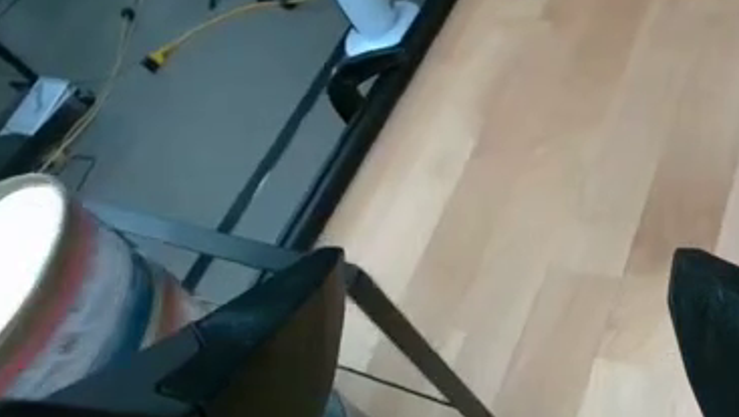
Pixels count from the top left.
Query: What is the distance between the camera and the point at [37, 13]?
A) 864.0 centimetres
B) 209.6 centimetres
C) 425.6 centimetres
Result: C
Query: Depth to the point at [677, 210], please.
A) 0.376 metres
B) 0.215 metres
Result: A
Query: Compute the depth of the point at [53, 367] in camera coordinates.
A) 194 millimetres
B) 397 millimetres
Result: A
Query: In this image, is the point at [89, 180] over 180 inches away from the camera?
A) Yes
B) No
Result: B
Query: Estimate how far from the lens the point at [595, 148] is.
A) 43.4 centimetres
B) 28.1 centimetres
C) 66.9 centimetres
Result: A
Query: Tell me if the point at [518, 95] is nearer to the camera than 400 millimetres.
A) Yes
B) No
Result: B
